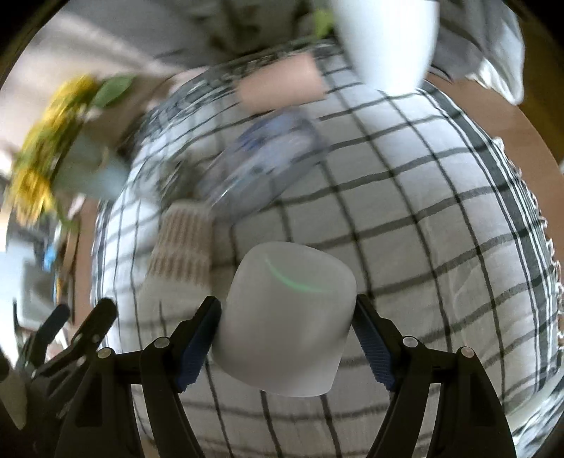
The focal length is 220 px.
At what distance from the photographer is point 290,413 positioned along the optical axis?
0.155m

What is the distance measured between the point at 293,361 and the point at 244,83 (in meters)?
0.303

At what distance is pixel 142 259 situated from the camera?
0.875 feet

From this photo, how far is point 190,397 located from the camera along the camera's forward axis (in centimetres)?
18.6

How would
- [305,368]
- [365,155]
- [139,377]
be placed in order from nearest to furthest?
[139,377] < [305,368] < [365,155]

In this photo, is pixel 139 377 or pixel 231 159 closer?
pixel 139 377

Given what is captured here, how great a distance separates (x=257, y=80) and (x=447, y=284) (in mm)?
308

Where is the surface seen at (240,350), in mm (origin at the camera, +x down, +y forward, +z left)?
(44, 80, 18)

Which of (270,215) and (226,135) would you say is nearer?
(270,215)

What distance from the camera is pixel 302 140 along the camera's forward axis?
0.544 ft

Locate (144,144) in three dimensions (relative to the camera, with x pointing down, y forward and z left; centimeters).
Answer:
(-21.6, 37.2, 31.2)

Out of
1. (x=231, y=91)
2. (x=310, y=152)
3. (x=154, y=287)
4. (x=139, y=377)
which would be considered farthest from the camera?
(x=231, y=91)

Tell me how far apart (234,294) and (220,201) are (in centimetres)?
11.6

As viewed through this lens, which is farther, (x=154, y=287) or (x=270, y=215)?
(x=270, y=215)

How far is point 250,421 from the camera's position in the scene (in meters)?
0.161

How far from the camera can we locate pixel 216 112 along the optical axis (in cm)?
31.2

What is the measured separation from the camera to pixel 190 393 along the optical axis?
188mm

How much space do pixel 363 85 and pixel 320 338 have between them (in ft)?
1.055

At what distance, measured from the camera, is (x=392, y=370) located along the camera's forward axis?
0.197ft

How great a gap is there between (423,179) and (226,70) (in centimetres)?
38.2

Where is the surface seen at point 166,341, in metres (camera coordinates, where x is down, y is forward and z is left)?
(0.039, 0.069, 0.046)

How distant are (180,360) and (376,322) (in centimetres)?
7.9

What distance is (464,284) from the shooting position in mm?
140
